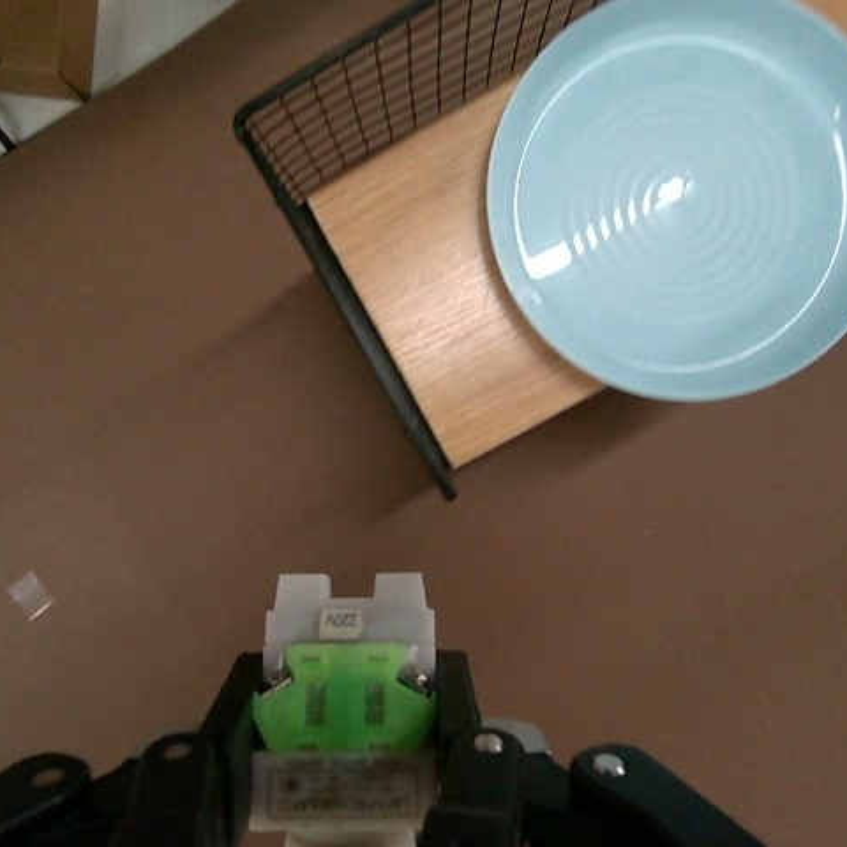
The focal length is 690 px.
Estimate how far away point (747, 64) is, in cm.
31.6
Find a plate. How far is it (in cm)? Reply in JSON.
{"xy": [697, 159], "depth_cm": 32.1}
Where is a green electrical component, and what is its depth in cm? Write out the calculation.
Position in the image: (344, 701)
Edges: (256, 697), (434, 697)
Size in the image = 434 - 256 = 178 px
Physical size ≈ 3.6 cm
Depth = focal length × physical size / size in the image = 690 × 3.6 / 178 = 14.0 cm
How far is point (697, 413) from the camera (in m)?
0.49
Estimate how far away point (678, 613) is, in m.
0.50
